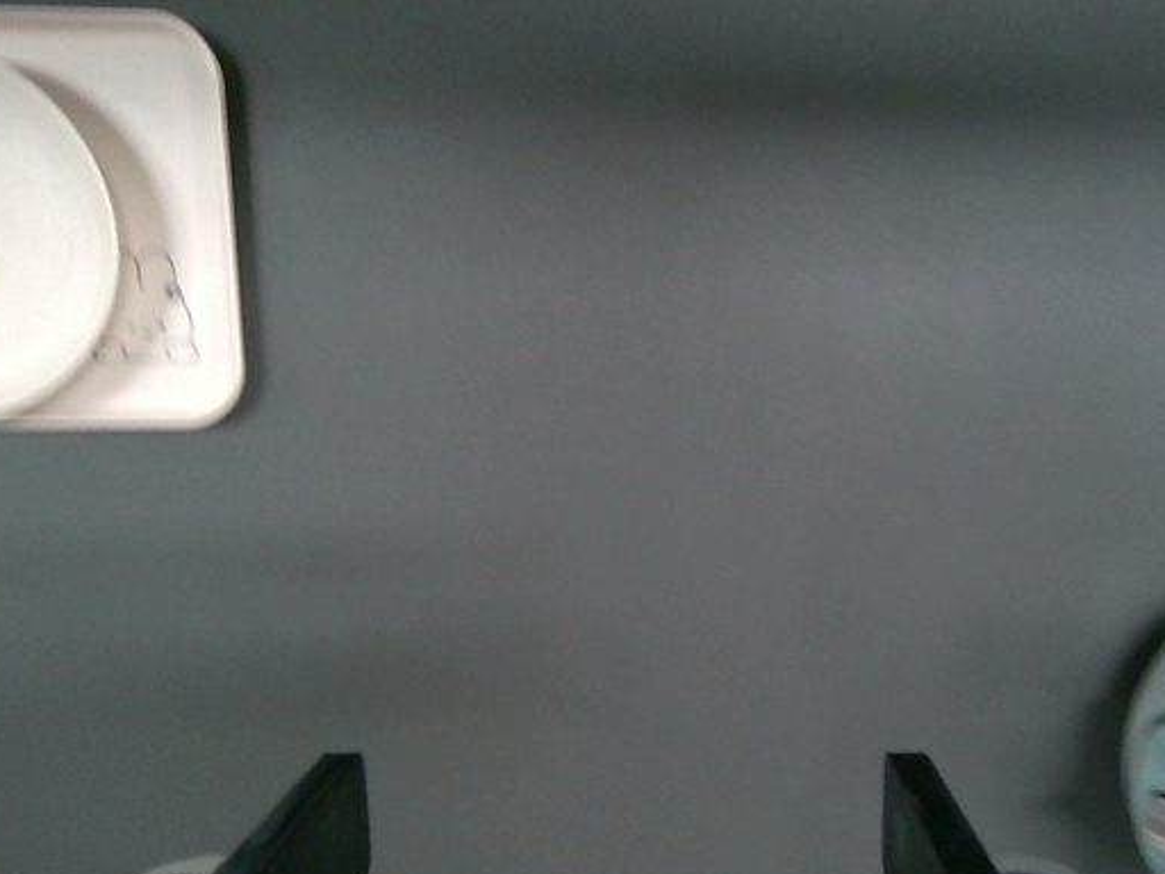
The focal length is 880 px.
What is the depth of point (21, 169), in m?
0.475
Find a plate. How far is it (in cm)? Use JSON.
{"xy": [19, 196], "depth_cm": 47.7}
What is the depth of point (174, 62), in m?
0.469
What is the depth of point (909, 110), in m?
0.491
